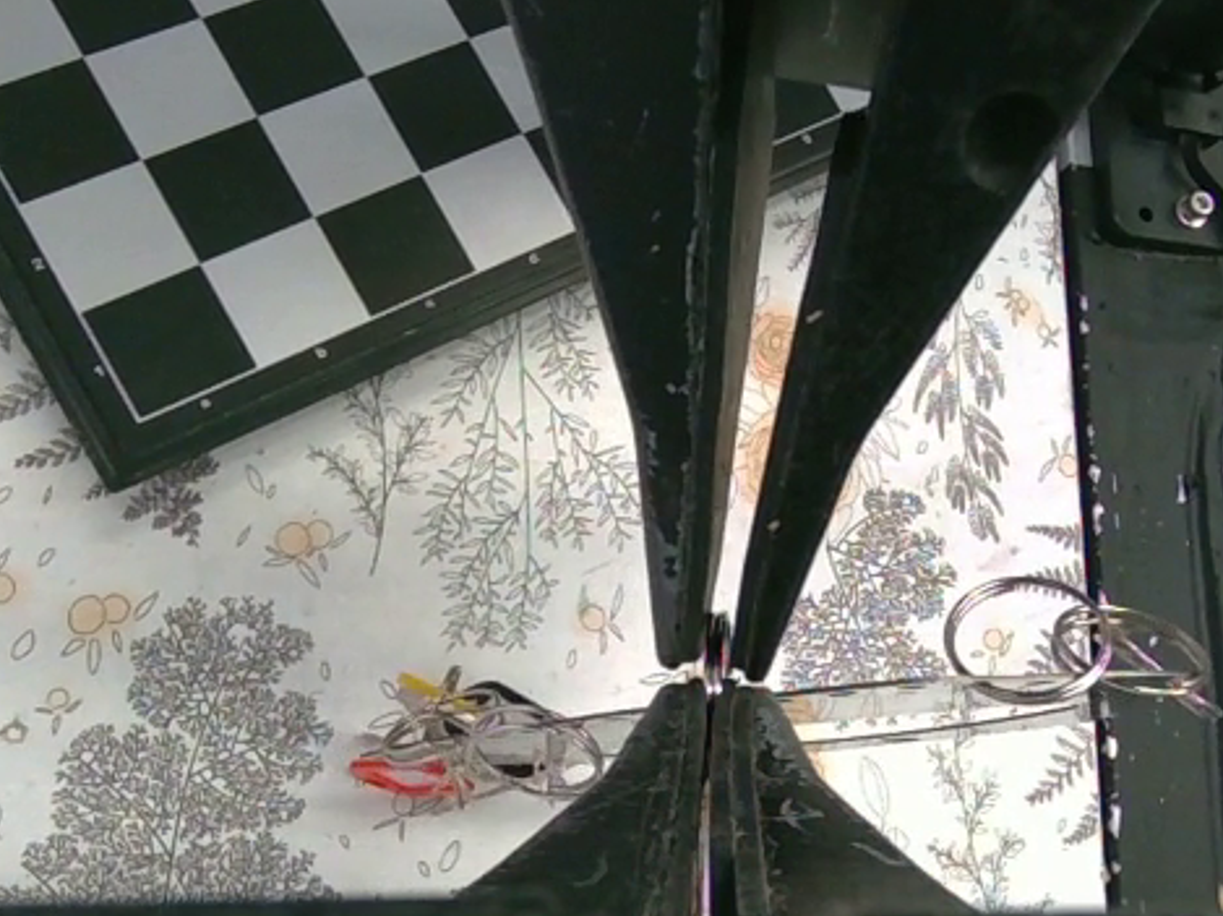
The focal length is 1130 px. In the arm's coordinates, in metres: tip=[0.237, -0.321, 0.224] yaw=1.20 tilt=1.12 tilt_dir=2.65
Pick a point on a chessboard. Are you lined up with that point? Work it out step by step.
Chessboard: at (225, 116)
Where the gripper would land, going straight down: (567, 783)
Offset right in the picture ≈ -0.113 m
Offset up in the picture ≈ 0.193 m
Picture right, in the arm's axes = (cos(yaw), sin(yaw)) = (cos(1.20), sin(1.20)) = (0.362, 0.932)
Picture up, in the arm's axes = (-sin(yaw), cos(yaw)) = (-0.932, 0.362)
Move = offset right · picture right + offset up · picture up = -0.113 · (0.362, 0.932) + 0.193 · (-0.932, 0.362) = (-0.221, -0.035) m
Goal = tip + move = (0.237, -0.321) + (-0.221, -0.035) = (0.016, -0.356) m
Length of the move = √((-0.221)² + (-0.035)²) = 0.224 m
Lined up (within 0.02 m)? 0.224 ≥ 0.02, so no
